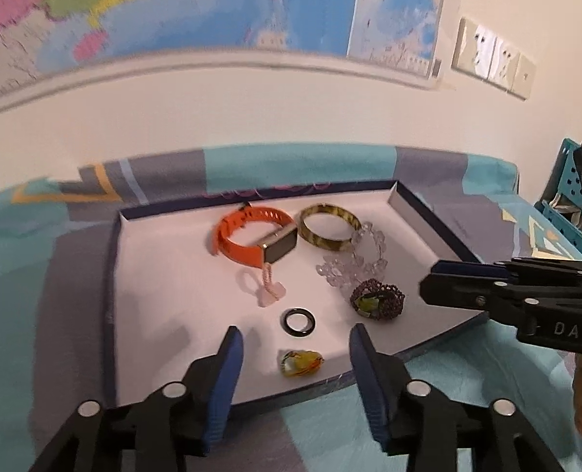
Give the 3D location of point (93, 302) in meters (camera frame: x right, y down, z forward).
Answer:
(-0.152, 0.048, 0.189)

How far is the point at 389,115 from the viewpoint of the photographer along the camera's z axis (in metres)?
0.37

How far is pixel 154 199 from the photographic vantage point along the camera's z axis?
30.6 centimetres

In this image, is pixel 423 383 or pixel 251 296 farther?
pixel 251 296

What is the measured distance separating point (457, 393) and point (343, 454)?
9.5 centimetres

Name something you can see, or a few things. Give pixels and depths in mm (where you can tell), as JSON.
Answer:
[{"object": "yellow-green ring", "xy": [300, 363]}, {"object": "tray", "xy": [113, 283], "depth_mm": 184}]

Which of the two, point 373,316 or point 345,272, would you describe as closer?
point 373,316

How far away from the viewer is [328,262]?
0.25m

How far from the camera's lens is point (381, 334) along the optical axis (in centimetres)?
20.1

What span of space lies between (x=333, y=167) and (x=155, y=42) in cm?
25.3

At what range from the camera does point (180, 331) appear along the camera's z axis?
0.18 m

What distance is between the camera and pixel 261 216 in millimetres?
280

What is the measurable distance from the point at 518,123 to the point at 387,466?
647 millimetres

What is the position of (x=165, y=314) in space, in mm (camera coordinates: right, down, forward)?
(-89, 54, 192)

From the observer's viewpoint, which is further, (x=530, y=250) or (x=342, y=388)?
(x=530, y=250)

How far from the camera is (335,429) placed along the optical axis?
0.15 metres

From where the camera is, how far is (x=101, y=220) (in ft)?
0.90

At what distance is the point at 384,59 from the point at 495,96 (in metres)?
0.26
